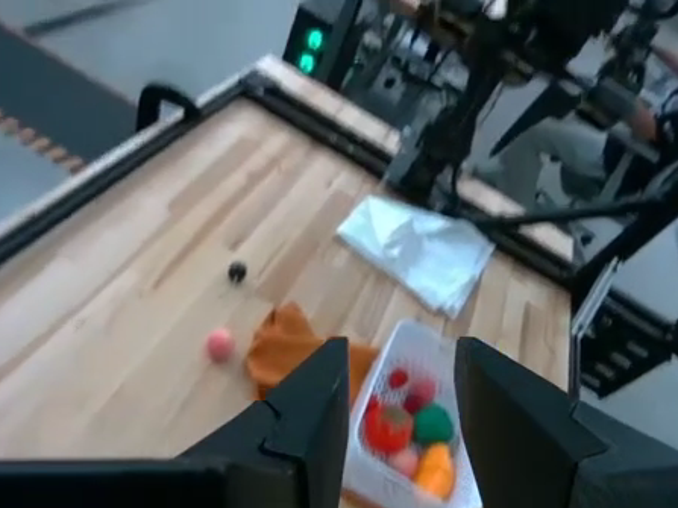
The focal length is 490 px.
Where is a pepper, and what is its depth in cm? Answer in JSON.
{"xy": [434, 478], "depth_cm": 53.3}
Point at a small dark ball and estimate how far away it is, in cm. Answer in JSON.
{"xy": [235, 270], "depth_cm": 64.1}
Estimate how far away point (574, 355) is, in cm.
83.9
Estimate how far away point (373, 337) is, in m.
0.683
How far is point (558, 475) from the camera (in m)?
0.062
